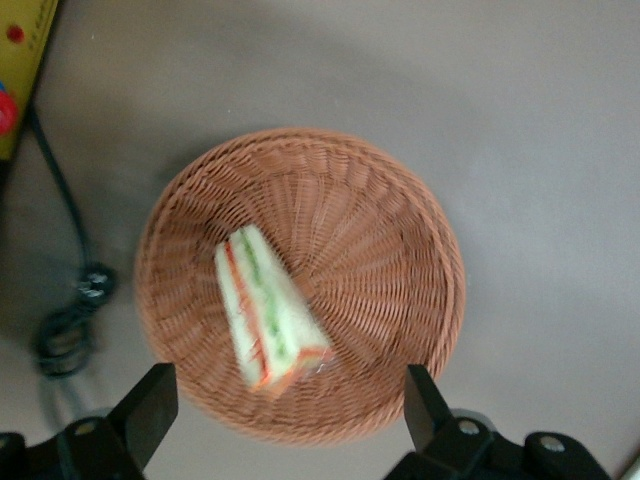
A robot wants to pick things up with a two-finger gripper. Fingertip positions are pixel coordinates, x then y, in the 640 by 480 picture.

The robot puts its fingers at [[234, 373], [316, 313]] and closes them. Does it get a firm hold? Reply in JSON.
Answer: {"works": true}

